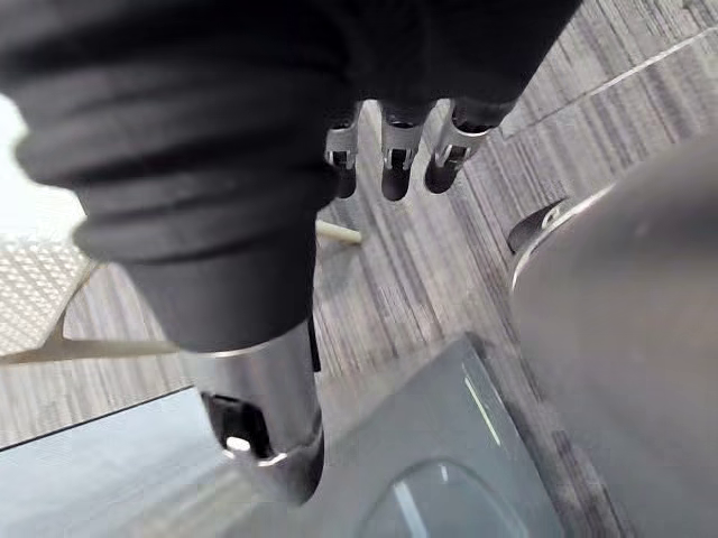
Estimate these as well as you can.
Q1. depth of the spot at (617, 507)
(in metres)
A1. I'd estimate 0.489 metres.

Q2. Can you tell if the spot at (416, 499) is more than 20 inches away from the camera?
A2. no

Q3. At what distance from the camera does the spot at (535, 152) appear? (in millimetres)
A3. I'd say 531 millimetres.

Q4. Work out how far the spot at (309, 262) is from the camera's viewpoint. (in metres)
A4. It's 0.064 metres away.

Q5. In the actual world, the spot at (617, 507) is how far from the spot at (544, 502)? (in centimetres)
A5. They're about 10.2 centimetres apart.

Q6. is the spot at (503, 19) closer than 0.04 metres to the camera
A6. no

